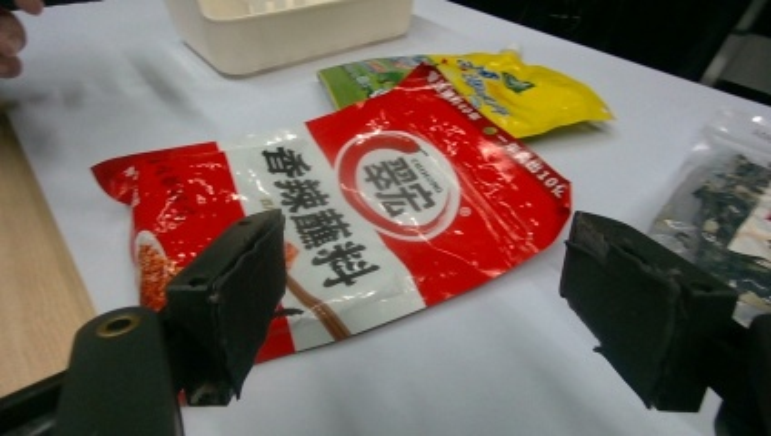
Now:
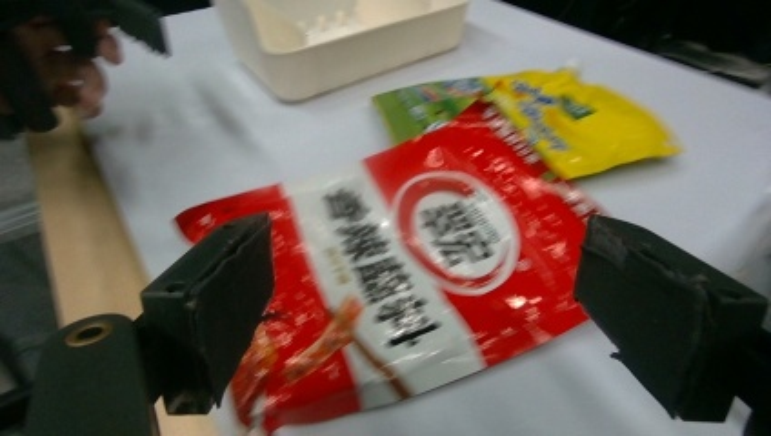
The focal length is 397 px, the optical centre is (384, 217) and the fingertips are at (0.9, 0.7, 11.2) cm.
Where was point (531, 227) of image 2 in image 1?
[476, 180]
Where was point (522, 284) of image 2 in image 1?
[464, 231]
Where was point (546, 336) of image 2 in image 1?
[487, 278]
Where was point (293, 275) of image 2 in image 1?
[225, 220]
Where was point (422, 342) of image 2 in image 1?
[360, 283]
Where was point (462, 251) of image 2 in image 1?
[405, 202]
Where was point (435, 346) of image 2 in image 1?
[373, 286]
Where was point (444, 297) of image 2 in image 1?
[384, 242]
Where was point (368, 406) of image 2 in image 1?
[302, 346]
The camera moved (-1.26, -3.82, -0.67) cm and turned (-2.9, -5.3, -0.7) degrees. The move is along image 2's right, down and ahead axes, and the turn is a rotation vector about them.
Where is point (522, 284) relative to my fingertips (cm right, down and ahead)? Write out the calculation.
In image 1: (464, 231)
Lens distortion: small
Corrected for the turn = (464, 231) rotated by (2.9, 5.3, 0.7) degrees = (503, 212)
Parallax in y = 212 − 284 = -72 px
Pixels from centre = 212 − 217 = -5 px
Depth = (focal length × move down − pixels from centre × move ahead) ÷ parallax = (397 × (-3.82) − (-5) × (-0.67)) ÷ (-72) = (-1516.54 − 3.35) ÷ (-72) = -1519.89 ÷ (-72) = 21.1 cm
Right of the camera = (x − centre x) × depth ÷ focal length = (522 − 384) × 21.1 ÷ 397 = 7.3 cm
Down from the camera = (y − centre y) × depth ÷ focal length = (284 − 217) × 21.1 ÷ 397 = 3.6 cm
Offset = (right, down, depth) − fingertips = (7.3, 3.6, 21.1) − (0.9, 0.7, 11.2) = (6.4, 2.9, 9.9) cm
Is that point where the fingertips would close? no
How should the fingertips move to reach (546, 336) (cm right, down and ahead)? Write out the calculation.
In image 1: (487, 278)
Lens distortion: small
Corrected for the turn = (487, 278) rotated by (2.9, 5.3, 0.7) degrees = (526, 261)
Parallax in y = 261 − 336 = -75 px
Pixels from centre = 261 − 217 = 44 px
Depth = (focal length × move down − pixels from centre × move ahead) ÷ parallax = (397 × (-3.82) − 44 × (-0.67)) ÷ (-75) = (-1516.54 − (-29.48)) ÷ (-75) = -1487.06 ÷ (-75) = 19.8 cm
Right of the camera = (x − centre x) × depth ÷ focal length = (546 − 384) × 19.8 ÷ 397 = 8.1 cm
Down from the camera = (y − centre y) × depth ÷ focal length = (336 − 217) × 19.8 ÷ 397 = 5.9 cm
Offset = (right, down, depth) − fingertips = (8.1, 5.9, 19.8) − (0.9, 0.7, 11.2) = (7.2, 5.2, 8.6) cm
Is that point where the fingertips would close? no
